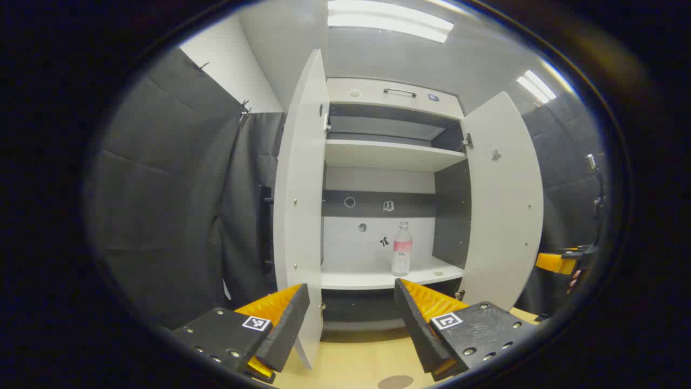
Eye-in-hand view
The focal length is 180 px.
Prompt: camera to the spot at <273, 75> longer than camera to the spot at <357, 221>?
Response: Yep.

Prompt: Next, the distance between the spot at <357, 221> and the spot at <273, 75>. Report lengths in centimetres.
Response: Roughly 218.8 cm.

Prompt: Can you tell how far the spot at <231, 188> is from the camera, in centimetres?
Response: Roughly 79.6 cm.

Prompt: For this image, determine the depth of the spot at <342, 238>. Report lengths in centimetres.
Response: Roughly 67.8 cm.

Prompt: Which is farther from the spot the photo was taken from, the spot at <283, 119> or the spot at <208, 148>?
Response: The spot at <283, 119>.

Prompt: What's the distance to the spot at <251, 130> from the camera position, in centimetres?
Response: Roughly 92.4 cm.

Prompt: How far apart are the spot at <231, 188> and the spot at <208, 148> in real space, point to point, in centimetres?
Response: Roughly 28.7 cm.

